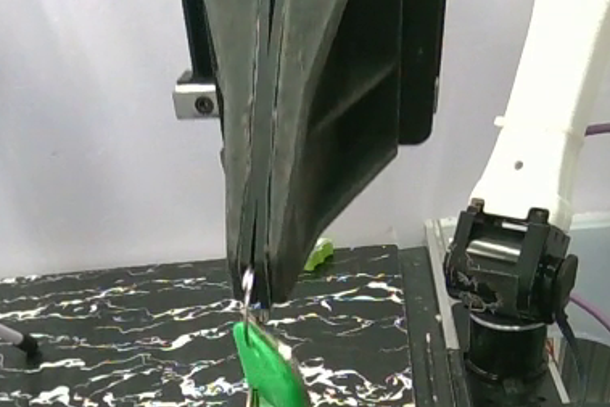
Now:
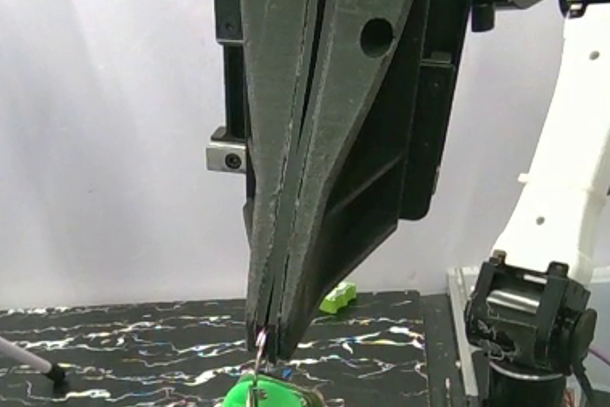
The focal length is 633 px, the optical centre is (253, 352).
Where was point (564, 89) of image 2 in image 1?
[541, 25]
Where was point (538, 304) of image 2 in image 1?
[519, 253]
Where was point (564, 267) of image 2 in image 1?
[544, 213]
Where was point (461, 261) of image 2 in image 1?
[438, 213]
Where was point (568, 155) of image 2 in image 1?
[547, 95]
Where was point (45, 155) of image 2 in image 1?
[4, 116]
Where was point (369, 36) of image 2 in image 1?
moved
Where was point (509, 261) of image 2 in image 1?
[487, 209]
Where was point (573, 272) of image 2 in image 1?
[554, 218]
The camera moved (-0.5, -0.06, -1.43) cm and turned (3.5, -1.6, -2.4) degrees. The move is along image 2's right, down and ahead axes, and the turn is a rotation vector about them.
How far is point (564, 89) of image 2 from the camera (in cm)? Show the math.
In image 1: (541, 25)
Lens distortion: small
Corrected for the turn = (541, 25) rotated by (-3.5, 1.6, 2.4) degrees = (567, 81)
Shift in y = 81 - 89 = -8 px, too small to triangulate
Depth by eye ≈ 45.4 cm
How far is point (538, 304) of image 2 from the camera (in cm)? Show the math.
In image 1: (519, 253)
Lens distortion: small
Corrected for the turn = (519, 253) rotated by (-3.5, 1.6, 2.4) degrees = (541, 303)
Shift in x = 541 - 538 = 3 px, too small to triangulate
Depth by eye ≈ 45.8 cm
